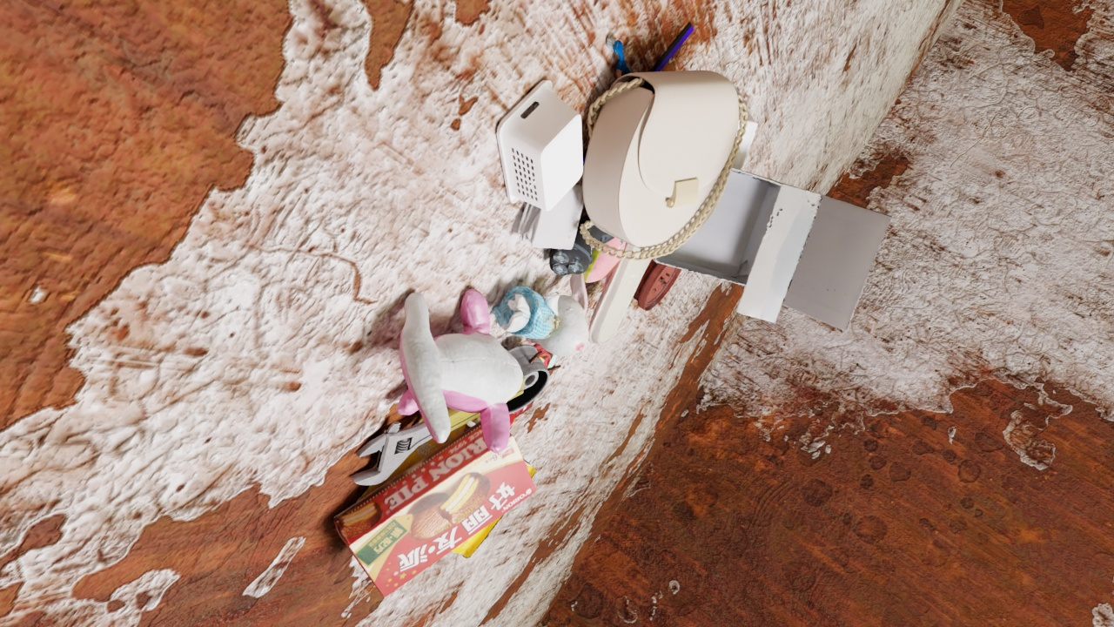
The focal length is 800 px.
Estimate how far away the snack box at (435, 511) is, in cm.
100.6
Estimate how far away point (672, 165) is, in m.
0.911
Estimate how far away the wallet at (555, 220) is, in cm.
94.8
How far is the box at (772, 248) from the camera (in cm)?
112.7
